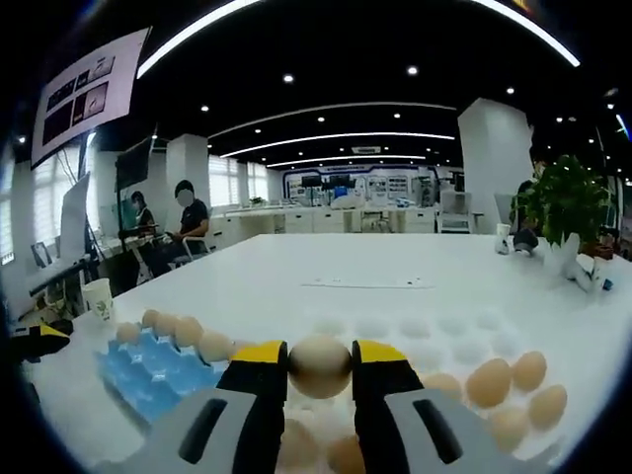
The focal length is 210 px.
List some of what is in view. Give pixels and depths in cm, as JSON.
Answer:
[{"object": "white tray", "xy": [434, 331], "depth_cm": 20.4}]

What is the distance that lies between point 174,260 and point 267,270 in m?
1.690

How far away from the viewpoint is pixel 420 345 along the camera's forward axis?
0.185 m

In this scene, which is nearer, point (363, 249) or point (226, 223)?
point (363, 249)

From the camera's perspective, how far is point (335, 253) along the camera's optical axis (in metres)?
0.676

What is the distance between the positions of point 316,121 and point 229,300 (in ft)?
16.434

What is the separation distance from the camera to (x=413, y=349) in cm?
18.2

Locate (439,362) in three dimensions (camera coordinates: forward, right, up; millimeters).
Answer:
(154, 116, -114)

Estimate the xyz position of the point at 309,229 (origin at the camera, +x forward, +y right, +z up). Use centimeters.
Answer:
(276.7, -13.4, 20.6)

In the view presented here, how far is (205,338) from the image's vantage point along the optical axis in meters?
0.180

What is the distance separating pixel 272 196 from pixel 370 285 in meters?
5.575

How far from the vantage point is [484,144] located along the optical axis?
222.1cm

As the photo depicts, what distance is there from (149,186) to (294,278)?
17.533 ft

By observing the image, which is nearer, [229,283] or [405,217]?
[229,283]

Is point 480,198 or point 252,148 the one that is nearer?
point 480,198

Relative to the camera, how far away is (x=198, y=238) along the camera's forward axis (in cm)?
183.6

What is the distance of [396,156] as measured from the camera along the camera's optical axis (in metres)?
4.965

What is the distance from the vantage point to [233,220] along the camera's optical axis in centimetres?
306.4
